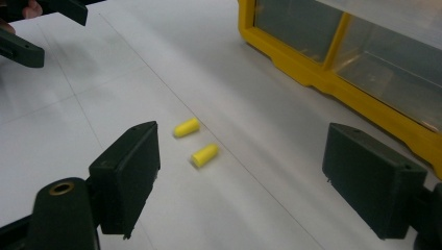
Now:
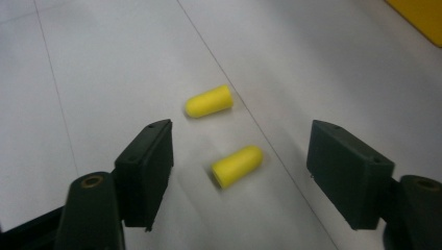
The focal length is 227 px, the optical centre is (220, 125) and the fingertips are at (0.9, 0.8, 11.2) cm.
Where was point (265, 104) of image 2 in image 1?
[217, 125]
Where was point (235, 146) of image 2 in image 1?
[203, 145]
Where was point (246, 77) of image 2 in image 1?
[205, 113]
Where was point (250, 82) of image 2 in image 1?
[208, 116]
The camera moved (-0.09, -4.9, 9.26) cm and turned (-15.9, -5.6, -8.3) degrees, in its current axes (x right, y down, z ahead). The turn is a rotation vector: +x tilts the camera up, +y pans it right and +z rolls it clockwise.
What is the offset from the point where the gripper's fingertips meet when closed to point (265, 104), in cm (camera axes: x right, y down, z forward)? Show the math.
Match in image 1: (217, 125)
Lens distortion: small
Without the rotation = (217, 125) rotated by (15.9, 5.6, 8.3) degrees = (244, 62)
Shift in y = 62 − 104 = -42 px
Pixels from centre = 62 − 125 = -63 px
Depth = (focal length × move down − pixels from centre × move ahead) / shift = (227 × (-4.9) − (-63) × 9.26) / (-42) = (-1112.3 − (-583.38)) / (-42) = -528.92 / (-42) = 12.6 cm
Right of the camera = (x − centre x) × depth / focal length = (265 − 220) × 12.6 / 227 = 2.5 cm
Down from the camera = (y − centre y) × depth / focal length = (104 − 125) × 12.6 / 227 = -1.2 cm
Offset = (right, down, depth) − fingertips = (2.5, -1.2, 12.6) − (0.9, 0.8, 11.2) = (1.6, -2.0, 1.4) cm
If I closed now, would that point be between the fingertips? no
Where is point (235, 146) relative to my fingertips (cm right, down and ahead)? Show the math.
Match in image 1: (203, 145)
Lens distortion: small
Without the rotation = (203, 145) rotated by (15.9, 5.6, 8.3) degrees = (227, 81)
Shift in y = 81 − 146 = -65 px
Pixels from centre = 81 − 125 = -44 px
Depth = (focal length × move down − pixels from centre × move ahead) / shift = (227 × (-4.9) − (-44) × 9.26) / (-65) = (-1112.3 − (-407.44)) / (-65) = -704.86 / (-65) = 10.8 cm
Right of the camera = (x − centre x) × depth / focal length = (235 − 220) × 10.8 / 227 = 0.7 cm
Down from the camera = (y − centre y) × depth / focal length = (146 − 125) × 10.8 / 227 = 1.0 cm
Offset = (right, down, depth) − fingertips = (0.7, 1.0, 10.8) − (0.9, 0.8, 11.2) = (-0.2, 0.2, -0.4) cm
If I closed now, would that point be between the fingertips? yes
